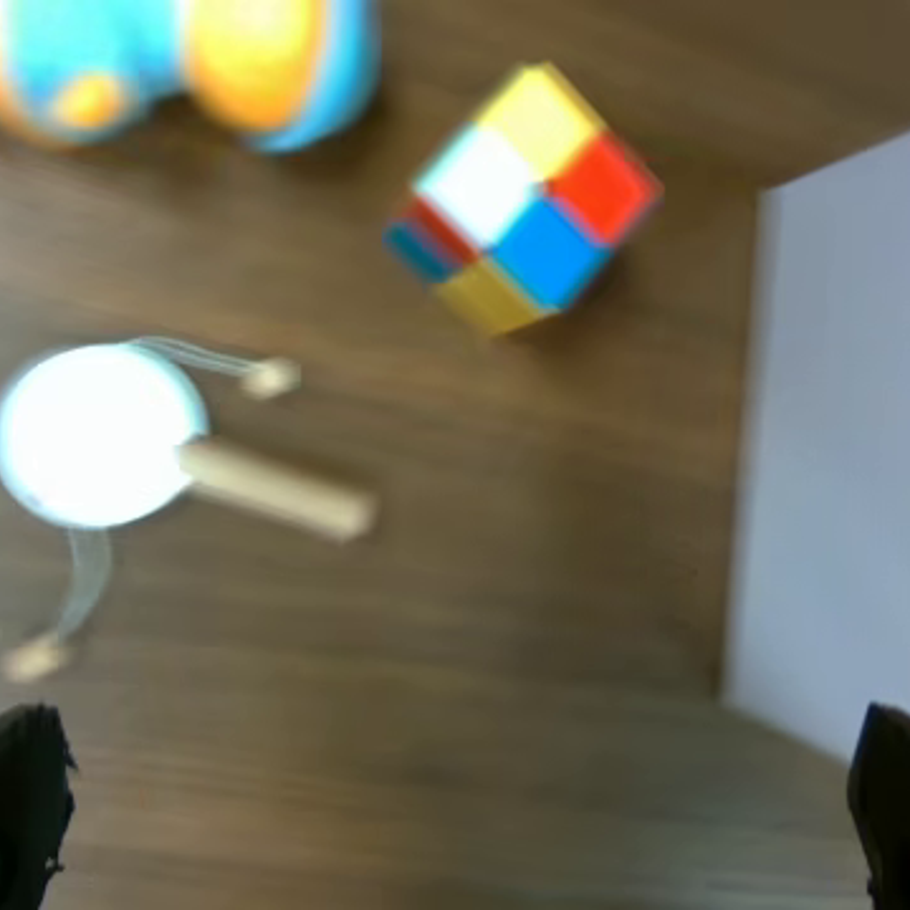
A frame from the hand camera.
[request] Which way could the wooden handle near (x=236, y=479) slide in the image and risk hitting the colourful puzzle cube near (x=532, y=193), left or right?
A) right
B) left
[reply] A) right
[request] If the robot clears objects from left to right in the image, which does it pick first, the colourful puzzle cube near (x=532, y=193) or the wooden handle near (x=236, y=479)?
A) the wooden handle
B) the colourful puzzle cube
[reply] A) the wooden handle
